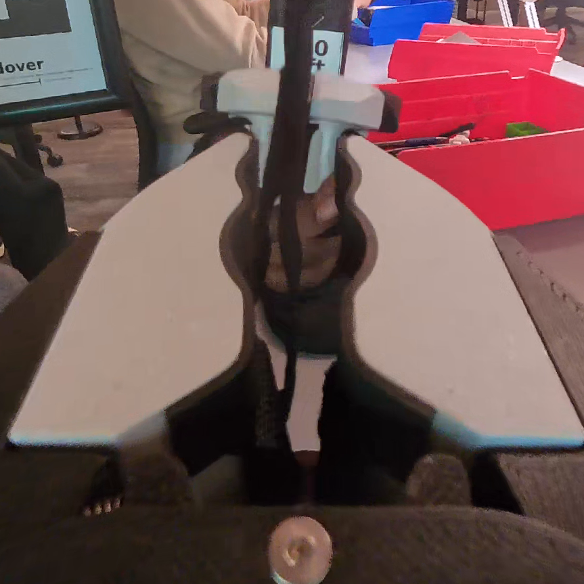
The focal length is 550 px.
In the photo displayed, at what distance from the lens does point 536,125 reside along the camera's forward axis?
66.0cm

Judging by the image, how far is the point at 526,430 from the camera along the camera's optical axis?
0.07m

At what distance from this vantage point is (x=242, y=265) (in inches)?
4.04

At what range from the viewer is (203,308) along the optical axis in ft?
0.27

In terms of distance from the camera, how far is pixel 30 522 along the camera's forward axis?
62 millimetres

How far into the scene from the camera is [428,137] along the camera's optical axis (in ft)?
2.17

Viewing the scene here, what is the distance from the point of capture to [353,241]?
0.10 meters

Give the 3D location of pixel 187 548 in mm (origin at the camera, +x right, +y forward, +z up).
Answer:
(-9, 57, -22)

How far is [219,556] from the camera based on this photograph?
56 millimetres

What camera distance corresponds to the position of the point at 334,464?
336 millimetres
